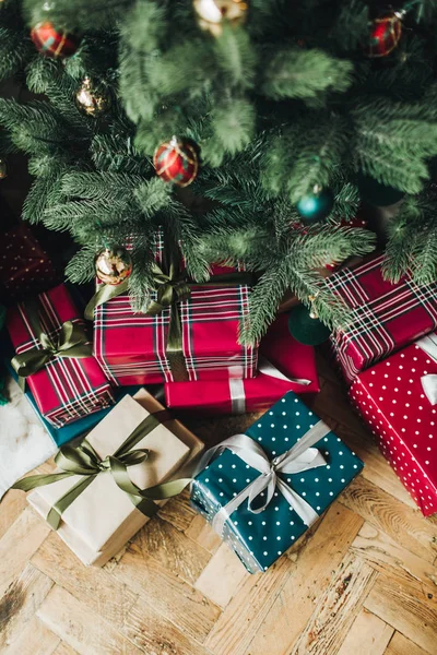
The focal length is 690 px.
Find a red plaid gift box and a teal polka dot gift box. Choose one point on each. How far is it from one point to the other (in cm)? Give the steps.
Red plaid gift box: pixel (199, 336), depth ≈ 94.4 cm
Teal polka dot gift box: pixel (272, 481), depth ≈ 95.1 cm
Gap in the image plane ≈ 22.5 cm
Depth gap = 95.1 − 94.4 = 0.7 cm
Straight-line distance = √(gap in the image plane² + depth gap²) = √(22.5² + 0.7²) = 22.5 cm
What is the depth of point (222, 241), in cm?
79.5
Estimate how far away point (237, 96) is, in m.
0.622
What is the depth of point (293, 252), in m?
0.816
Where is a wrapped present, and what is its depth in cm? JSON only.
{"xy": [113, 477], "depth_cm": 96.7}
